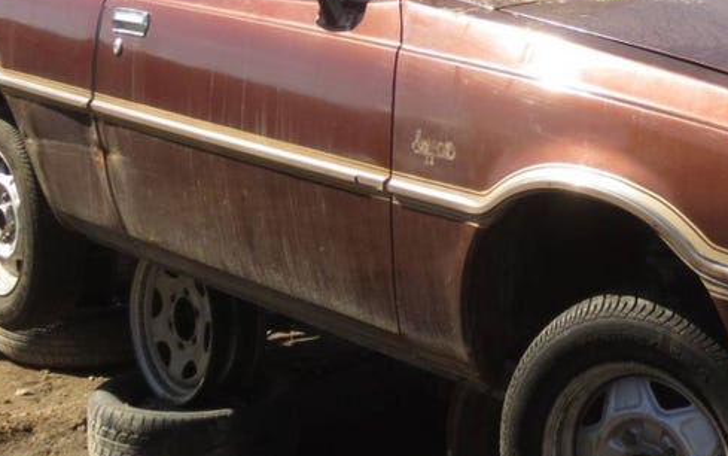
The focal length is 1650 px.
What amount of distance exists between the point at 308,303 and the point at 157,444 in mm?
731

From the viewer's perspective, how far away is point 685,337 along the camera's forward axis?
296 centimetres

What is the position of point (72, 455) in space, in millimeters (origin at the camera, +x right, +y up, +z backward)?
(-797, -622, -4750)

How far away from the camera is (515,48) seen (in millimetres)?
3298

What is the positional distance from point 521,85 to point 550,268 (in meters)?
0.43

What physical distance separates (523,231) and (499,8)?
1.59ft

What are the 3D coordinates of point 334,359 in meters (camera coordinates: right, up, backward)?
(-0.09, -0.42, -5.39)

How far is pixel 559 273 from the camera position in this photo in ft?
11.4

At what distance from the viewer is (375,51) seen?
3598 millimetres

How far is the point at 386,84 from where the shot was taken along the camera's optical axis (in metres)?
3.56

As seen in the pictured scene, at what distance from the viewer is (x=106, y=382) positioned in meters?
4.87

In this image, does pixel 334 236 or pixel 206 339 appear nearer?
pixel 334 236

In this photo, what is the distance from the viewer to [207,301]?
4.68 metres

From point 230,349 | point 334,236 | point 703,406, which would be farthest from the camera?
point 230,349

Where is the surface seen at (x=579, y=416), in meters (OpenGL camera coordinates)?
(0.42, -0.37, -3.25)

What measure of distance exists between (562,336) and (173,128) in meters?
1.43

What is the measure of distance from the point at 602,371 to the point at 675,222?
0.37 m

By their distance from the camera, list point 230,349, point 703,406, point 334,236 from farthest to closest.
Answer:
point 230,349, point 334,236, point 703,406

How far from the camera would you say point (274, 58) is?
12.7 feet

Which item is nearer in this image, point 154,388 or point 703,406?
point 703,406

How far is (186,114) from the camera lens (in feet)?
13.6

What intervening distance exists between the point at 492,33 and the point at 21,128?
2.05m
